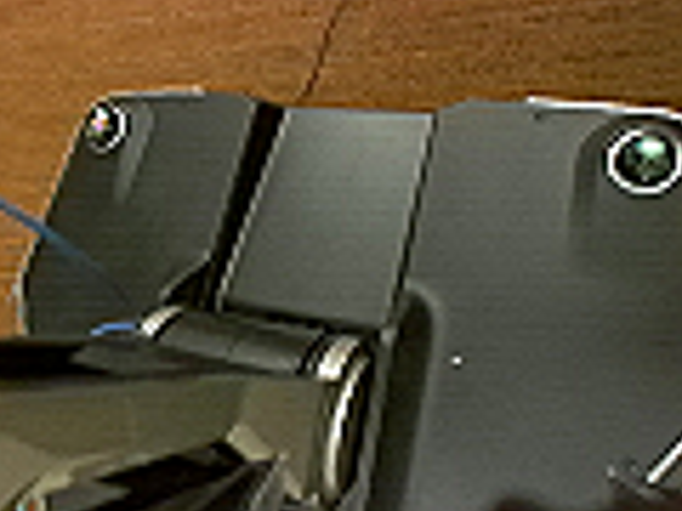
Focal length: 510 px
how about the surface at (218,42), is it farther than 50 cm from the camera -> Yes
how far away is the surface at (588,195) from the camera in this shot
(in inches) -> 16.4 in
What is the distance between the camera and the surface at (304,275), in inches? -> 19.6 in
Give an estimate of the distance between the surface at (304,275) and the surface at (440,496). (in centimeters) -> 22.8 cm
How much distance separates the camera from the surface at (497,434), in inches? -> 15.3 in
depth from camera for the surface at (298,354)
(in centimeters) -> 35.8 cm
